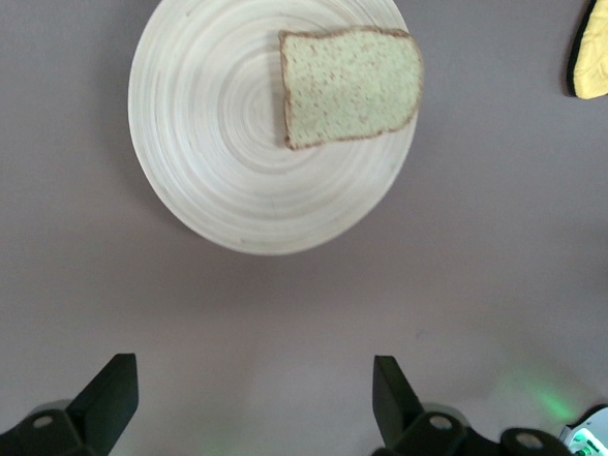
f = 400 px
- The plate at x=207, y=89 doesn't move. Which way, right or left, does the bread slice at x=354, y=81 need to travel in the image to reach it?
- Left
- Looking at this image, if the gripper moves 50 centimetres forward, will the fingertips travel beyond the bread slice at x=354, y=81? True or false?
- True
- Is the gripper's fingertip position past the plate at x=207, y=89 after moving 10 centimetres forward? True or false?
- False
